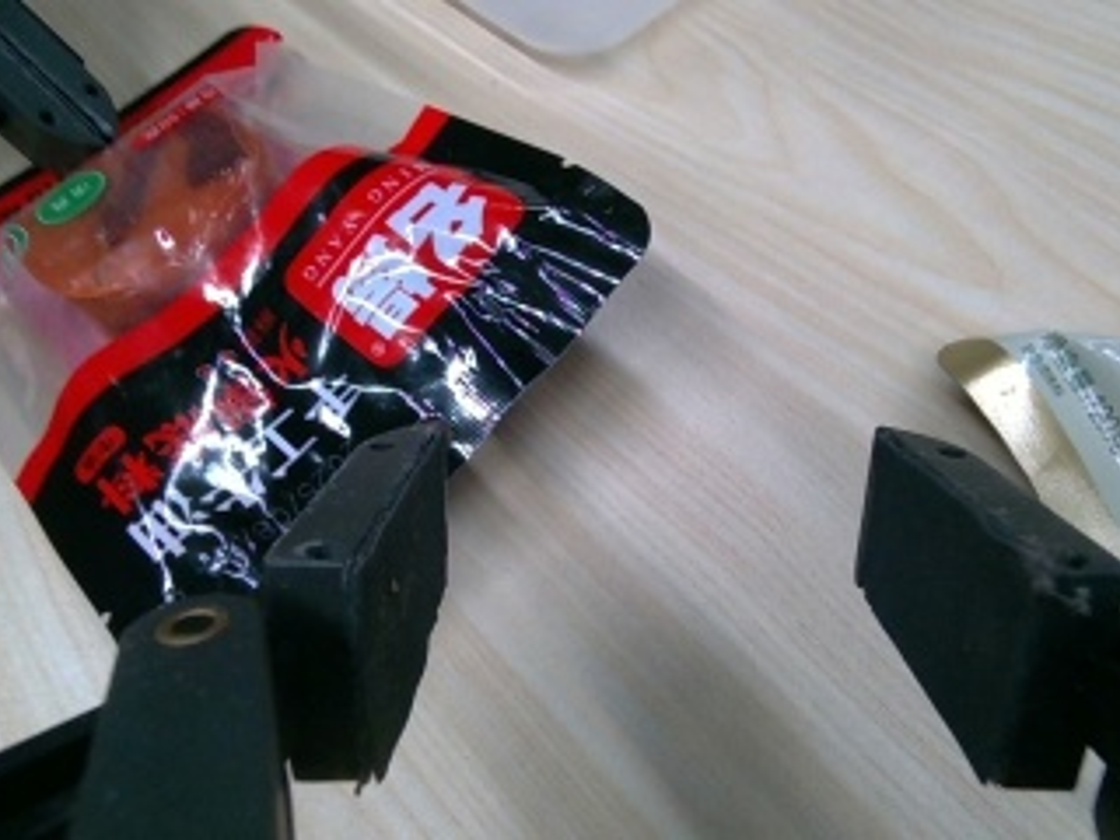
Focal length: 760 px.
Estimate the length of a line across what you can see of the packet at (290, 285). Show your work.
True size ≈ 13.6 cm
Edge pixels: (8, 464), (517, 142)
Size in pixels = √((517 - 8)² + (464 - 142)²) = 602 px
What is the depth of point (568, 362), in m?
0.169
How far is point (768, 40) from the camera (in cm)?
20.8
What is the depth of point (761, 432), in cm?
15.7
